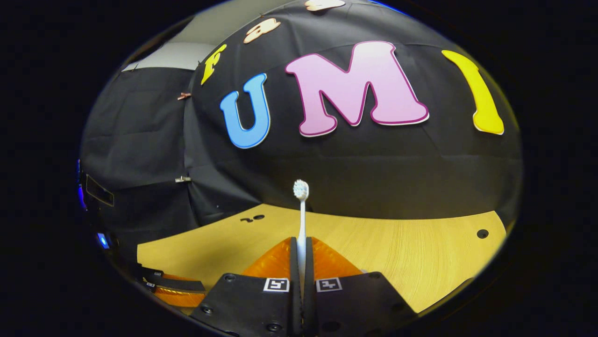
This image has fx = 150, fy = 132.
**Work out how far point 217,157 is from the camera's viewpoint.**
30.0 in from the camera.

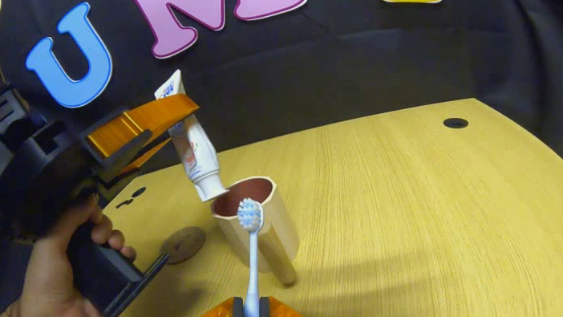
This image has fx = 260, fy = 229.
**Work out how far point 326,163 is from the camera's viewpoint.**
17.9 in from the camera.

